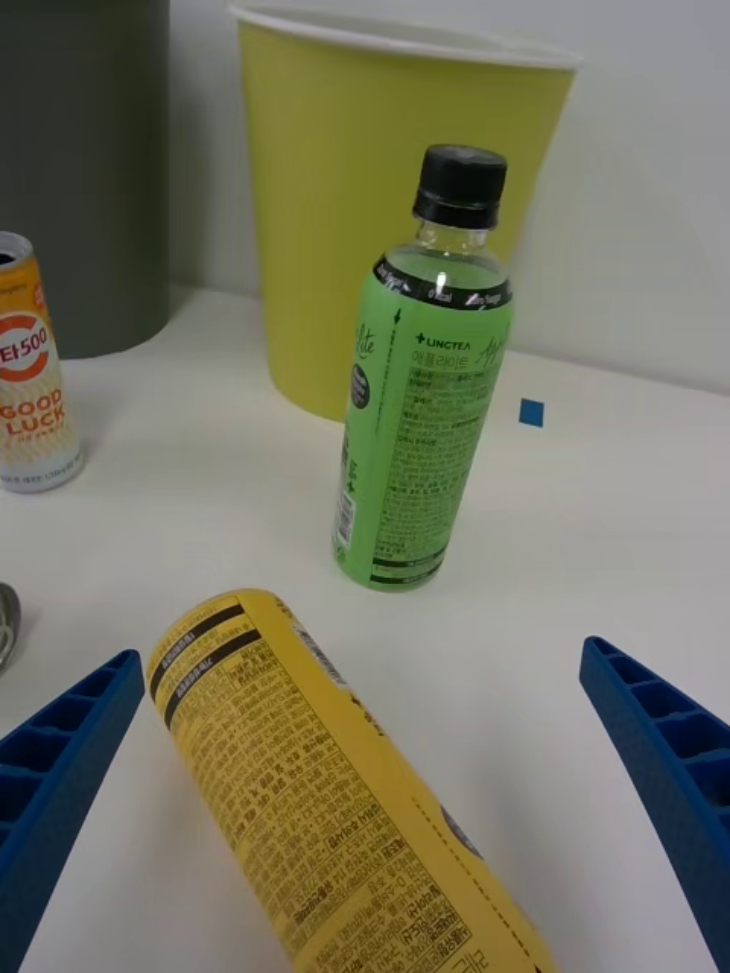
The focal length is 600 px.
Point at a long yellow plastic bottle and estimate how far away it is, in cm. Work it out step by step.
Pixel: (338, 843)
Endpoints: (250, 881), (408, 765)
Span in the image = sqrt((408 - 250)**2 + (881 - 765)**2) = 196 px
True span ~ 6.0 cm
Depth = focal length * true span / span in the image = 600 * 6.0 / 196 = 18.4 cm
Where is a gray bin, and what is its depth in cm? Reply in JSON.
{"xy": [82, 110], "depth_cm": 35.9}
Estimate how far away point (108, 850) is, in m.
0.216
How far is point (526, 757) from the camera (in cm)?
26.1
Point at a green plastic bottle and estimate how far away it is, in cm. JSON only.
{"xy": [432, 332], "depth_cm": 22.1}
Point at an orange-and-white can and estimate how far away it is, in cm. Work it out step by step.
Pixel: (38, 437)
Endpoints: (41, 278), (41, 490)
Span in the image = 490 - 278 = 212 px
True span ~ 11.9 cm
Depth = focal length * true span / span in the image = 600 * 11.9 / 212 = 33.7 cm
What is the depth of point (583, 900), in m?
0.221
